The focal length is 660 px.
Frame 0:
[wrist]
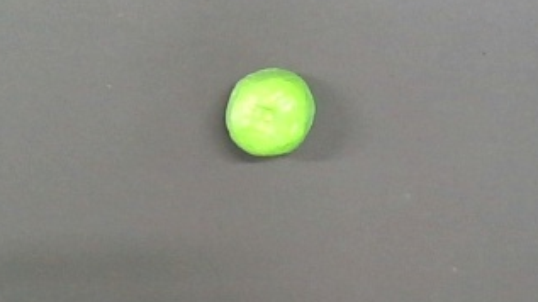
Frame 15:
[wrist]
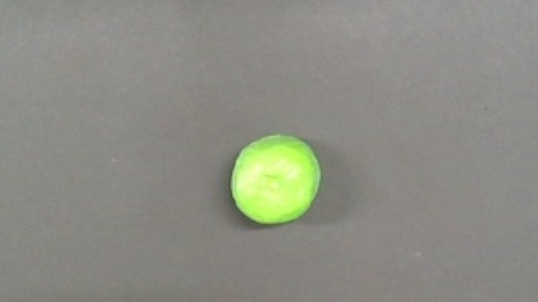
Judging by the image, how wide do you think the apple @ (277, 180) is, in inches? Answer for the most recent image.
2.9 inches
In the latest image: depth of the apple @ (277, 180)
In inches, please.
20.5 inches
